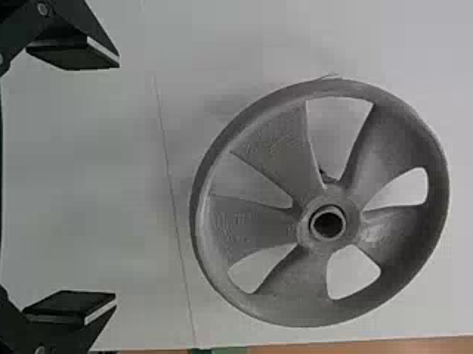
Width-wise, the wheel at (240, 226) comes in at two hundred seventy-five millimetres.
